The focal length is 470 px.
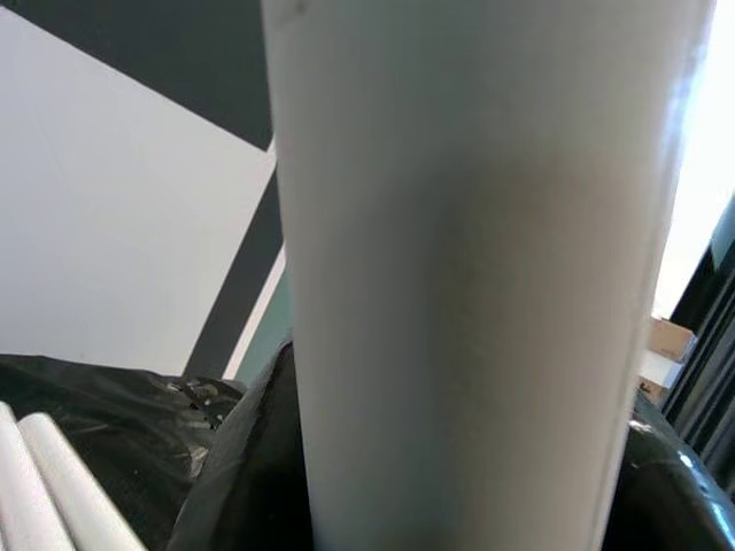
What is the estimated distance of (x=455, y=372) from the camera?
2.21 inches

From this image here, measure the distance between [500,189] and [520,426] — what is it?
2.9 cm

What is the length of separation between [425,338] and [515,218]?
0.017 metres

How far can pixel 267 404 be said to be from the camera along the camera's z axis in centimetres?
6.7

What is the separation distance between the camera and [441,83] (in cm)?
4.8

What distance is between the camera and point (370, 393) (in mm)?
60

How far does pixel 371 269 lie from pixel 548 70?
27mm

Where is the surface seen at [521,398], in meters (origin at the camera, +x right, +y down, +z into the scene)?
(0.018, 0.015, 0.056)

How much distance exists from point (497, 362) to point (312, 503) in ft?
0.104

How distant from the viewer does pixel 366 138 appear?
51 millimetres

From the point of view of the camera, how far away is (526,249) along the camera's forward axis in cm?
5.0

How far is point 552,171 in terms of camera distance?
0.048 meters

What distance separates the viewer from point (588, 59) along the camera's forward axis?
4.4 centimetres

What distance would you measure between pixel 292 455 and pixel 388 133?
0.143 feet

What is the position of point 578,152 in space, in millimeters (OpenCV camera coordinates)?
(21, -13, 47)

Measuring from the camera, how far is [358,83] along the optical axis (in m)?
0.050

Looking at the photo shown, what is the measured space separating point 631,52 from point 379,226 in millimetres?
29

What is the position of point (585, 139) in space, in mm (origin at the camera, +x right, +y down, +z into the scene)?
(22, -14, 47)
